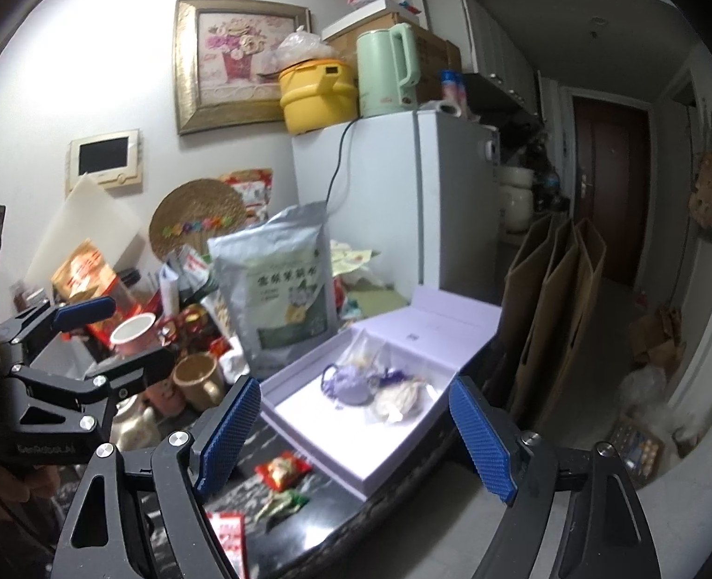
What distance separates the point at 170,161 from the gold mug at 196,382, in centimetres? Write numbers in words.
Sixty-two centimetres
What distance separates the point at 424,218 from the point at 438,206, in centimetres? Write numbers in words.
Five centimetres
What distance separates the point at 529,240 from the point at 554,483, in centimetres? Write numbers in words.
Eighty-five centimetres
What distance separates the point at 318,105 from the point at 524,212, in centimetres? Write numbers in words.
Ninety-five centimetres
The point at 318,105 — depth, in centimetres? Write numbers in words.
Sixty-five centimetres
Of the point at 524,212 and the gold mug at 196,382, is the latter farther from the camera? Write 1 for yes and 0 for no.
0
Quick one: how much further out is the point at 438,206 than the point at 554,483, in centimetres? Write numbers in words.
Fifty-one centimetres
Is the point at 529,240 in excess of 180 centimetres from the lens? Write 1 for yes and 0 for no.
0
